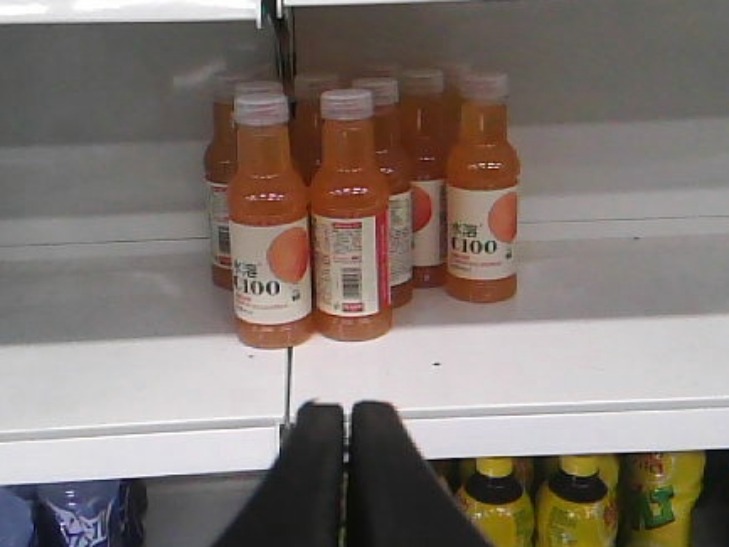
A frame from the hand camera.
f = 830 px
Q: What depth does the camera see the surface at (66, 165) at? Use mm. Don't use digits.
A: eight hundred thirty-seven millimetres
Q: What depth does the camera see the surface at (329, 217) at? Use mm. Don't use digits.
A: six hundred thirty-four millimetres
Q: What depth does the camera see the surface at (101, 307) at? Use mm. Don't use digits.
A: seven hundred forty-five millimetres
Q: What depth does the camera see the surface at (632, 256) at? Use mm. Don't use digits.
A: eight hundred forty millimetres
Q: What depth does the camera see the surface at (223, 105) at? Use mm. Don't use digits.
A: seven hundred twenty-two millimetres
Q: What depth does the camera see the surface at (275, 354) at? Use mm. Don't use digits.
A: six hundred fifty-three millimetres
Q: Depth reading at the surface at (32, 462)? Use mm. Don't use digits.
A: five hundred fifty-one millimetres
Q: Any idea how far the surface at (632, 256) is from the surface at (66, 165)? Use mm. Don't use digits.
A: five hundred seventy-seven millimetres
